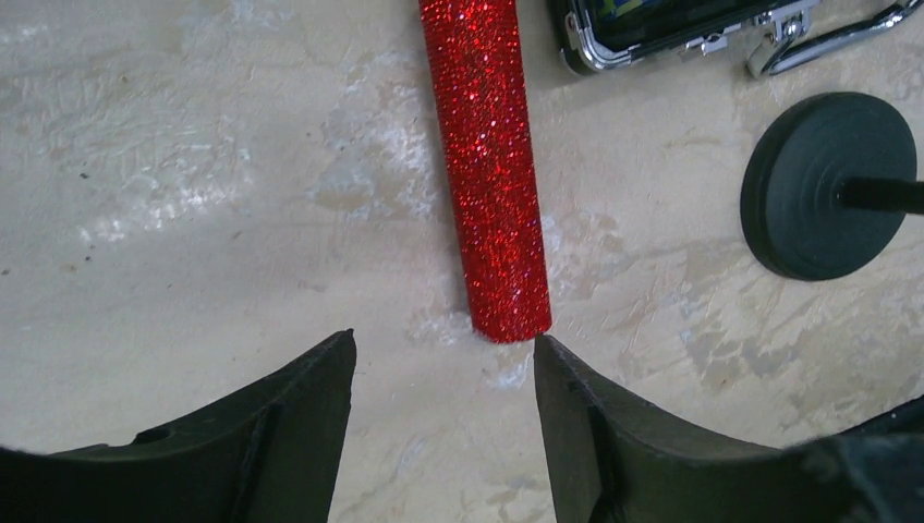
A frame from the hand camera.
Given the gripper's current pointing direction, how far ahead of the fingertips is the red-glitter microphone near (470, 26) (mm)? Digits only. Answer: 107
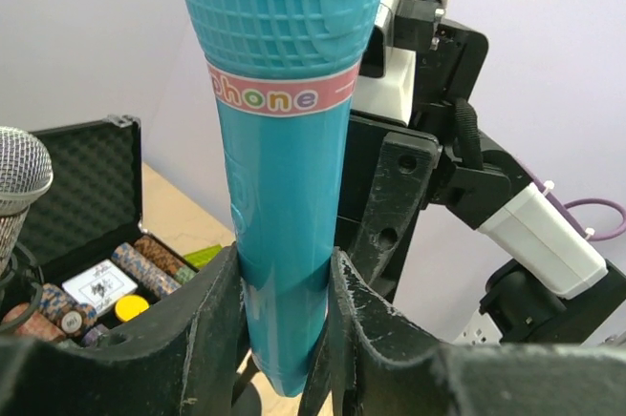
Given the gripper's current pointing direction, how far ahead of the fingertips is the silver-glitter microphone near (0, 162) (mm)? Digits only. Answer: 93
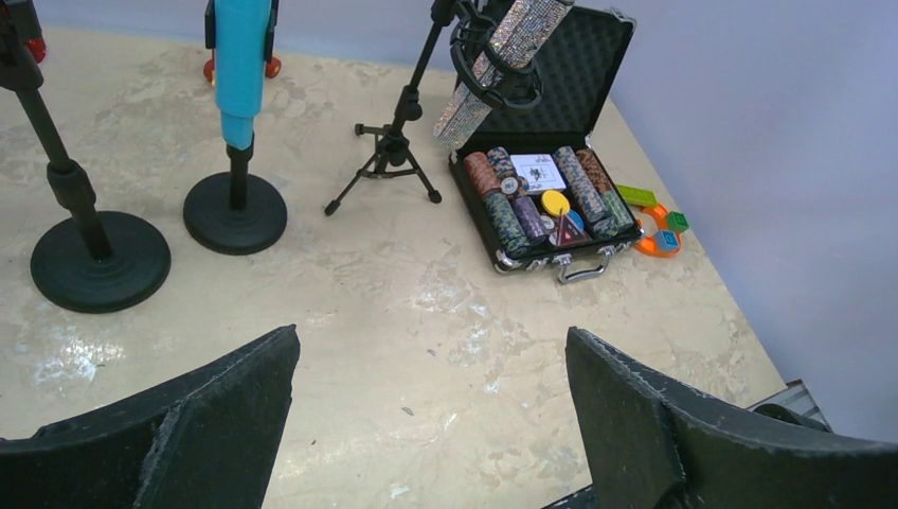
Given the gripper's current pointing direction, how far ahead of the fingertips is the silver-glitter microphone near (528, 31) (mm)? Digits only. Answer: 297
